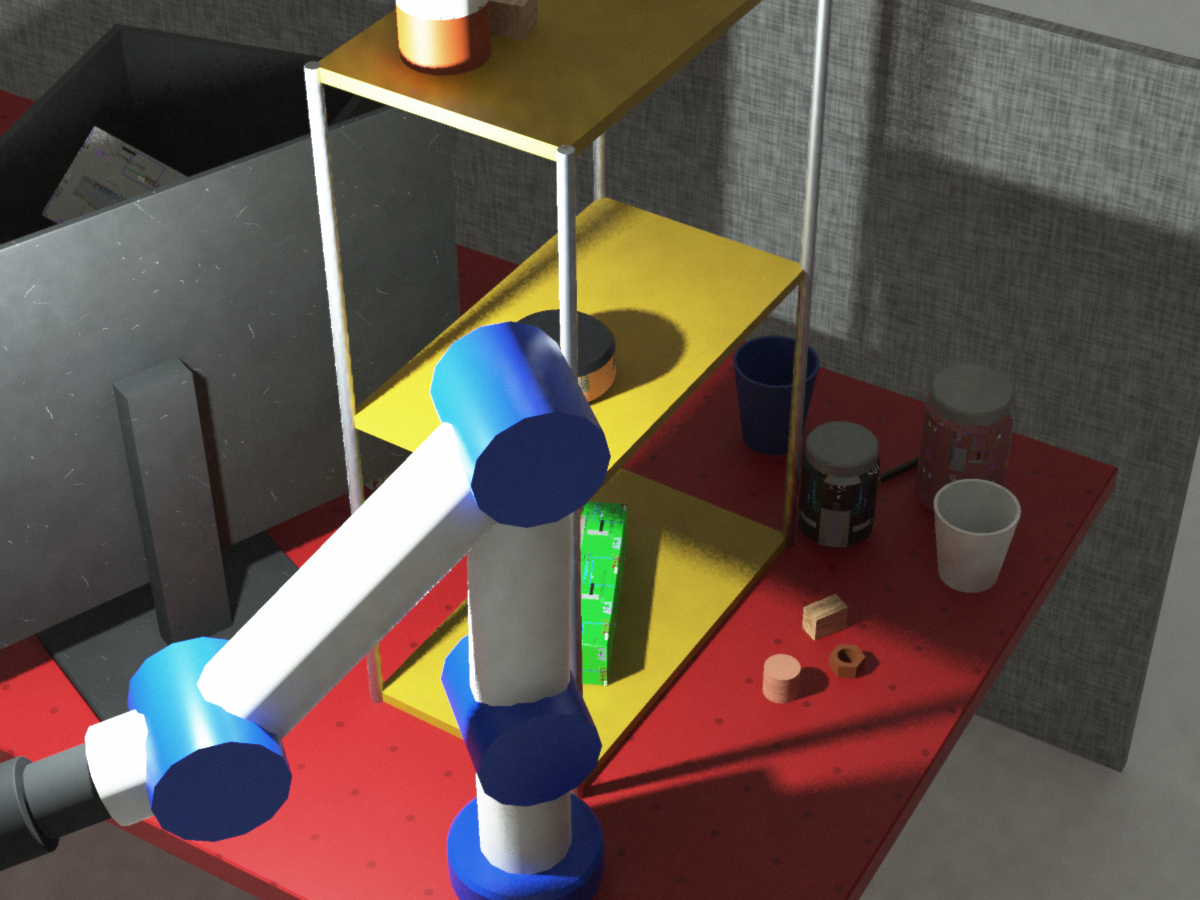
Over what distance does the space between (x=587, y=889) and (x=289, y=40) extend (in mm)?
1381

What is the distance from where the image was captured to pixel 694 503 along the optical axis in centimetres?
193.6

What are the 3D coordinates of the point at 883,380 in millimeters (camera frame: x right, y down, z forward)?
(323, -79, 2439)

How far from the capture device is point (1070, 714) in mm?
2583

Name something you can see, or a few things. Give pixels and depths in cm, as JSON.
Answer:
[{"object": "cube", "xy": [513, 18], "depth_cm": 140.6}, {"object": "nut", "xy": [849, 655], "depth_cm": 179.3}]

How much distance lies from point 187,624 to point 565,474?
1.887ft

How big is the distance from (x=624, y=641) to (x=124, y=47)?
0.865 metres

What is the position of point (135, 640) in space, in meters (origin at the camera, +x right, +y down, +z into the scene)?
(-0.391, 0.160, 1.805)

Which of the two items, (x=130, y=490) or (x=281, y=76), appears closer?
(x=130, y=490)

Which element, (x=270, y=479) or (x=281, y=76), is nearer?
(x=270, y=479)

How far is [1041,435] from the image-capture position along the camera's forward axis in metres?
2.366

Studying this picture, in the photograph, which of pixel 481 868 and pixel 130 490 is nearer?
pixel 481 868

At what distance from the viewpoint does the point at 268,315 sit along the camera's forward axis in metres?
1.698

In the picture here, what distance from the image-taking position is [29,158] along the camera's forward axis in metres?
2.068

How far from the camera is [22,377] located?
158.5 centimetres

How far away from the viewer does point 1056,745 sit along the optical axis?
2.625 m

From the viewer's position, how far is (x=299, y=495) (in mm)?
1823

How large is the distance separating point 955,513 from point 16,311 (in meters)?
0.814
